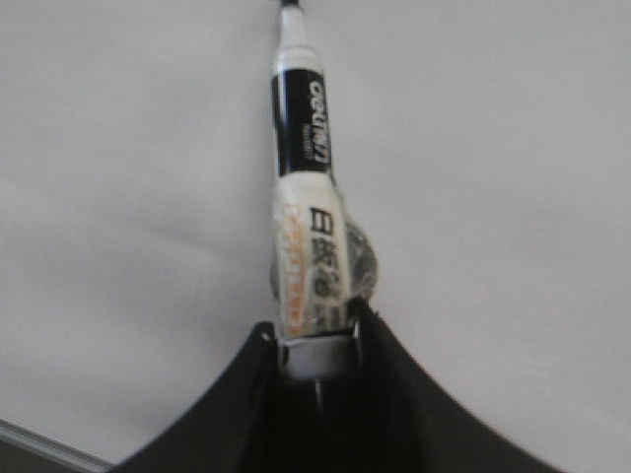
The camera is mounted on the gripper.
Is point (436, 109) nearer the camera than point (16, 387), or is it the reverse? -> Point (436, 109)
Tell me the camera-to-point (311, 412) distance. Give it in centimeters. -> 9.2 centimetres
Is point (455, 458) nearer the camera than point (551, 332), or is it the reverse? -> Point (455, 458)
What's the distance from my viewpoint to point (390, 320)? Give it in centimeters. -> 18.9 centimetres
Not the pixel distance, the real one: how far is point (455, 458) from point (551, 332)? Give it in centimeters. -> 14.7 centimetres
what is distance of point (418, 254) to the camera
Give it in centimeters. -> 19.0 centimetres
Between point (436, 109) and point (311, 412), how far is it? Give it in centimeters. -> 13.3 centimetres
